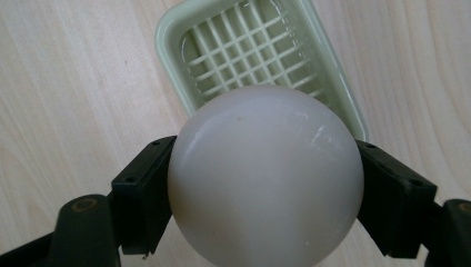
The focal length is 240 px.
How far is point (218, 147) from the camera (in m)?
0.072
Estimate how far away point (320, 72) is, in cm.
14.1
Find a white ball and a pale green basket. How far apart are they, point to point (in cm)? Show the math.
White ball: at (266, 176), depth ≈ 7.2 cm
Pale green basket: at (171, 42), depth ≈ 12.9 cm
Difference across the image ≈ 7.5 cm
Depth difference = 12.9 - 7.2 = 5.7 cm
Straight-line distance = sqrt(difference across the image^2 + depth difference^2) = sqrt(7.5^2 + 5.7^2) = 9.4 cm
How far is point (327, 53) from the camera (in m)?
0.127
